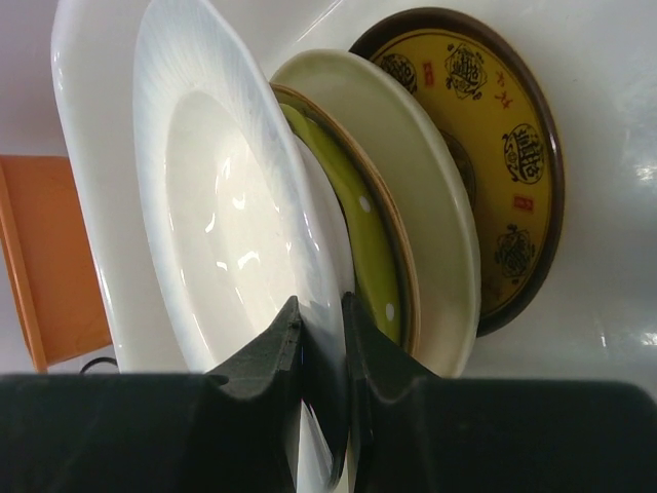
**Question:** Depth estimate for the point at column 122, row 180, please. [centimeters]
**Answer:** roughly 29 centimeters

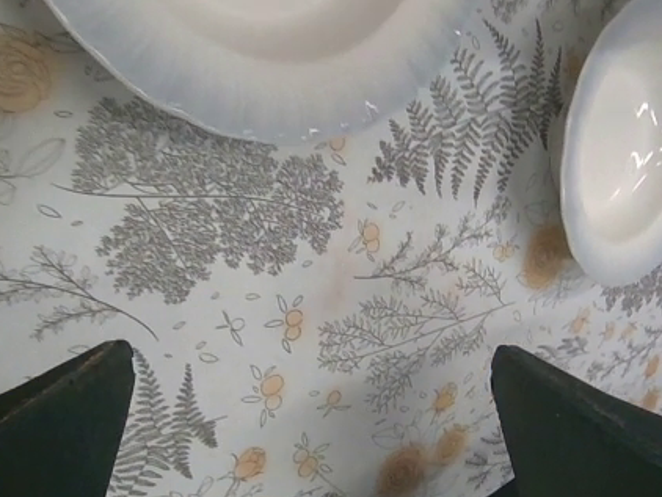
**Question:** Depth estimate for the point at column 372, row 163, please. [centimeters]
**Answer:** roughly 32 centimeters

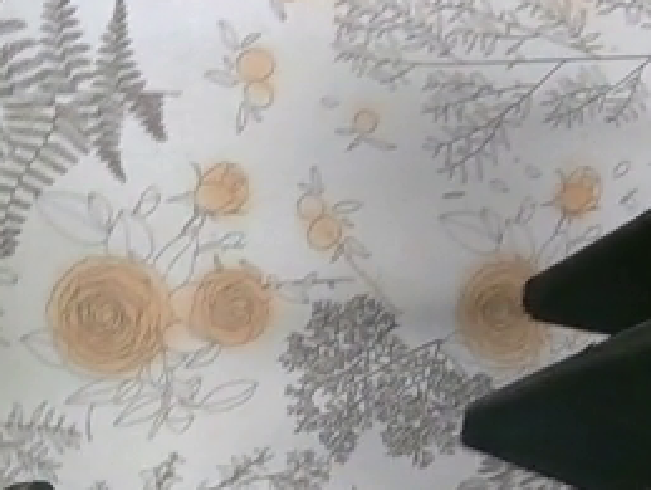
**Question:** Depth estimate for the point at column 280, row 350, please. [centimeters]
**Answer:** roughly 35 centimeters

